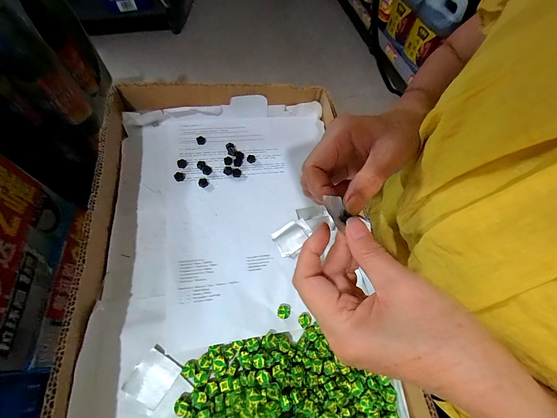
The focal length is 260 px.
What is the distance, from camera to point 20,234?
0.37 m

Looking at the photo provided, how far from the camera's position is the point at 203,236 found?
303mm

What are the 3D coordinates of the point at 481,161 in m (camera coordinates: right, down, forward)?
(0.123, -0.029, 0.158)

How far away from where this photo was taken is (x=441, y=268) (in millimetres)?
175

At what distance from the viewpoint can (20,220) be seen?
376mm

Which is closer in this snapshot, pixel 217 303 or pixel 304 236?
pixel 217 303

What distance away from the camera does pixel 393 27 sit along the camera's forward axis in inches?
37.41

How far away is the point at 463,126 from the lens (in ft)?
0.57

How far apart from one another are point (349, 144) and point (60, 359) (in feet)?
0.87

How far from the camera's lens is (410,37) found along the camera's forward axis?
0.88 metres

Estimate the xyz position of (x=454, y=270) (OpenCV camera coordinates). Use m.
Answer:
(0.111, 0.039, 0.165)

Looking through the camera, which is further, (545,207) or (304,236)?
(304,236)

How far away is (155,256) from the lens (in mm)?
284

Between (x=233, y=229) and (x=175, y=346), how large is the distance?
13.3cm

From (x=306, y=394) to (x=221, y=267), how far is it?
0.479 feet

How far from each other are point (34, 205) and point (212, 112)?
0.32m

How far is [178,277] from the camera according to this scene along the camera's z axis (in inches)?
10.81

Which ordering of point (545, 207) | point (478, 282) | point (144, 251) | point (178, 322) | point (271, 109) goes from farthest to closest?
point (271, 109), point (144, 251), point (178, 322), point (478, 282), point (545, 207)

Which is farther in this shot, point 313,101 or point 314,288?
point 313,101

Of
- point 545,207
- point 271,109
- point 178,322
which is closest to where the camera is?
point 545,207

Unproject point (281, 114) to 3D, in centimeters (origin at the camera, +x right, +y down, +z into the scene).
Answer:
(0.3, -14.6, 39.7)

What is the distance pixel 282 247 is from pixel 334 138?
0.504 ft

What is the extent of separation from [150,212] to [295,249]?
0.18 meters
